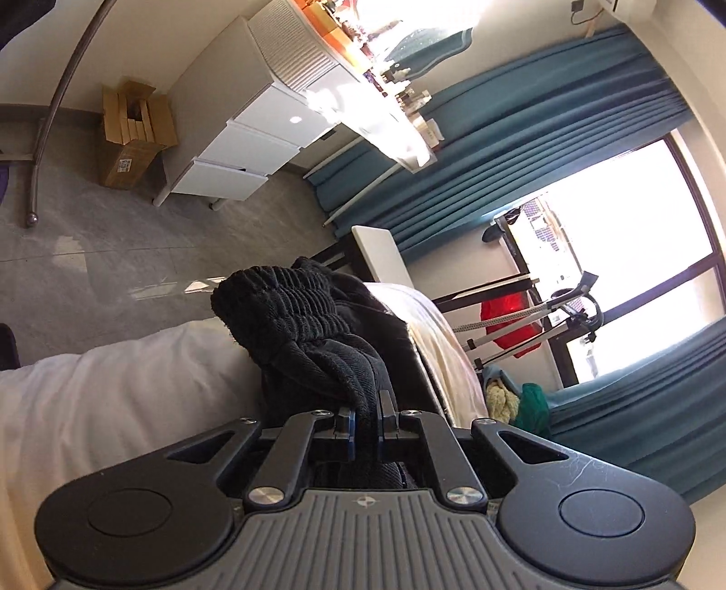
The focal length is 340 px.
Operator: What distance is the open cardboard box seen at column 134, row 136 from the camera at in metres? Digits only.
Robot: 0.732
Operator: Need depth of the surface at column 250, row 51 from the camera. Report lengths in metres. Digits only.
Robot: 0.704
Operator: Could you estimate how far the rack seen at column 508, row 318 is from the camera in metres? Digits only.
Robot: 1.276
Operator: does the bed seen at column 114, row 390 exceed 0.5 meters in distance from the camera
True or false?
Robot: false
